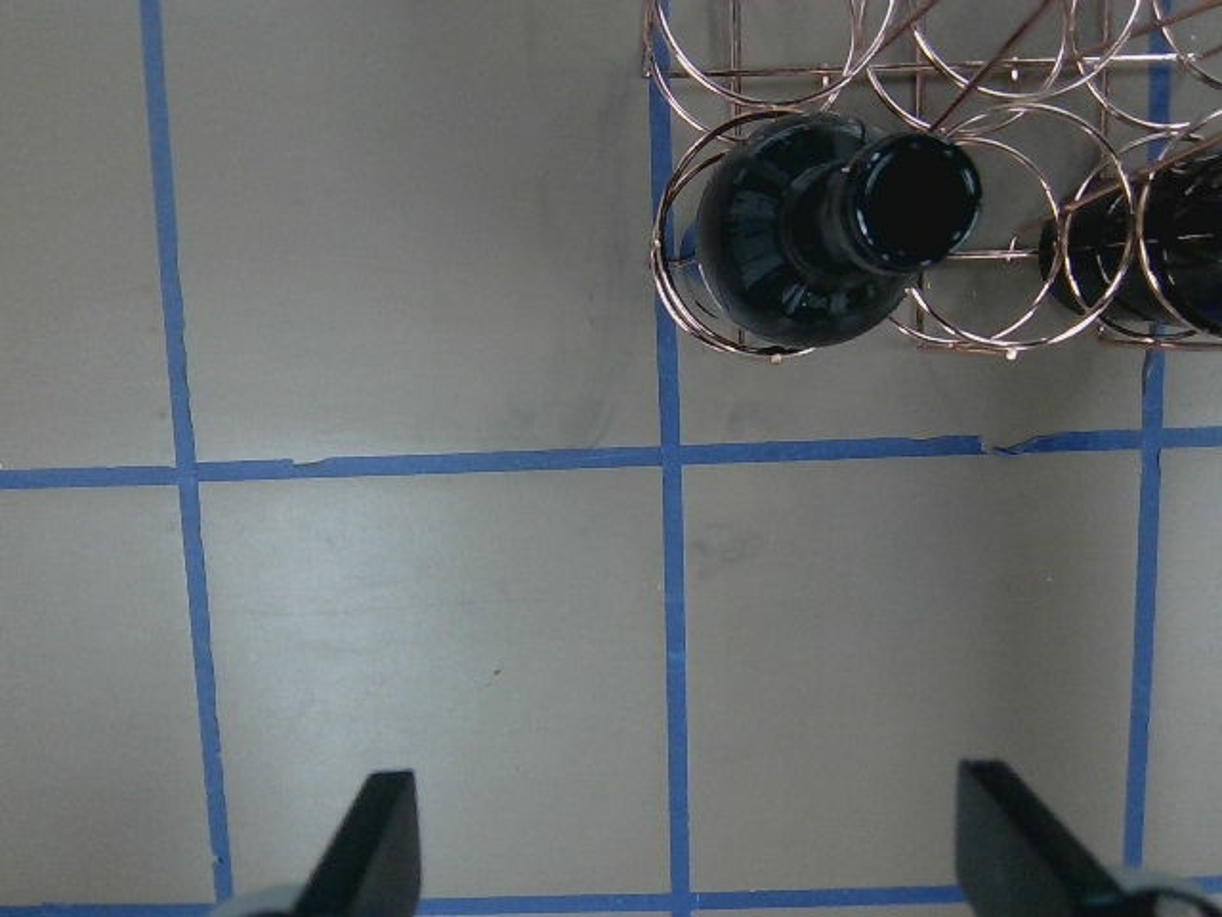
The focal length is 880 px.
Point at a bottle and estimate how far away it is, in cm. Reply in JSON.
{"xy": [825, 214], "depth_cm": 20.5}
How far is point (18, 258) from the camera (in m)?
0.435
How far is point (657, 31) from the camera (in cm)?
41.5
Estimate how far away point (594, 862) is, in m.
0.467
